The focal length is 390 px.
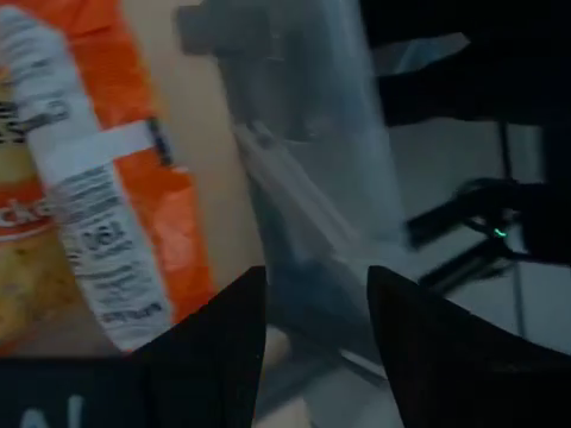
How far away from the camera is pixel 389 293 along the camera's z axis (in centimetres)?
8.7

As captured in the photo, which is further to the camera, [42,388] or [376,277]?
[376,277]

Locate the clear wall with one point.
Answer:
(321, 178)

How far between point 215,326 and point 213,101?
203 millimetres

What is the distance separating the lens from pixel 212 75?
24.6 cm

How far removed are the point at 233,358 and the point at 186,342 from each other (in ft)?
0.035

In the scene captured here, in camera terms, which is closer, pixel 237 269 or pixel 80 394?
pixel 80 394

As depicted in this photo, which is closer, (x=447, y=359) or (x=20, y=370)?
(x=20, y=370)

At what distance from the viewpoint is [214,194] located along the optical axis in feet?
0.825

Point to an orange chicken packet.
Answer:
[46,178]

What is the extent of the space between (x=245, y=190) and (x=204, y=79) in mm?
76

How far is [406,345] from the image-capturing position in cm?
7.9

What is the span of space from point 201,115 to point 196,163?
0.099 ft

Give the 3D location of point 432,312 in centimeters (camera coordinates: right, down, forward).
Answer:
(2.9, 1.9, 7.4)

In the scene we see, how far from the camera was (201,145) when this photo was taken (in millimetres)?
245

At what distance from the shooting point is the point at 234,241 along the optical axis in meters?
0.259

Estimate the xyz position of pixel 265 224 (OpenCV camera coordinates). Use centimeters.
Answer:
(-1.3, 0.7, 25.7)

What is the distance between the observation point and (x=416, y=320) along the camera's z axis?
74 millimetres

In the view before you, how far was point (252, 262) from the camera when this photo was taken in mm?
268
